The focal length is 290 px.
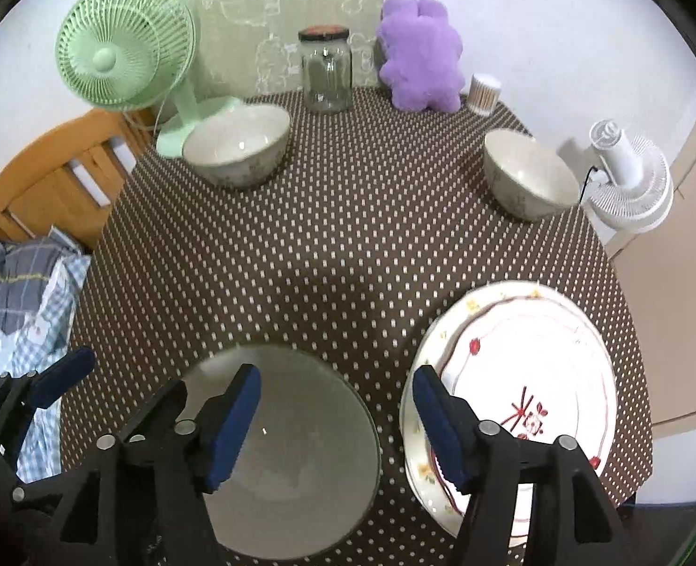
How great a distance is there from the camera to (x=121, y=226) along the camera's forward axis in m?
0.296

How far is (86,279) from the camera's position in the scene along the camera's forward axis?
0.257 m

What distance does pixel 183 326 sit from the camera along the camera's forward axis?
23.3cm

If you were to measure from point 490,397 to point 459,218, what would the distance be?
191 millimetres

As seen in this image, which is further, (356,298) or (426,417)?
(356,298)

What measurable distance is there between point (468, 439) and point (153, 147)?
1.861 ft

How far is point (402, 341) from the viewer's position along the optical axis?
0.230 m

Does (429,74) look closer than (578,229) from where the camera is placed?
No

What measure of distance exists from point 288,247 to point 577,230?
14.65 inches

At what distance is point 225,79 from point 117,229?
0.337 meters

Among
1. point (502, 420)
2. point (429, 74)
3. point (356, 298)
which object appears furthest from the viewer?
point (429, 74)

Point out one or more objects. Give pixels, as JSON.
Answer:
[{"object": "pale green desk fan", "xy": [125, 48]}, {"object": "clear glass jar", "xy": [326, 76]}, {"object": "purple plush toy", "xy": [420, 50]}, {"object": "white fan", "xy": [629, 181]}, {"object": "grey round shallow bowl", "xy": [291, 444]}]

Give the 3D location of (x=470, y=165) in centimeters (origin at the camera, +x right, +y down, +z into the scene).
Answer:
(16.5, -15.8, 34.0)

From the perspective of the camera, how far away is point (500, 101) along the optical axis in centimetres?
46.3

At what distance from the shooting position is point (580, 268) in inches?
10.51

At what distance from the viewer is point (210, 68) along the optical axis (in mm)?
373

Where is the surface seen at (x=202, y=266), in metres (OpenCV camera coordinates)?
(-0.145, -0.018, 0.264)

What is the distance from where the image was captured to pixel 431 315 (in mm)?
240
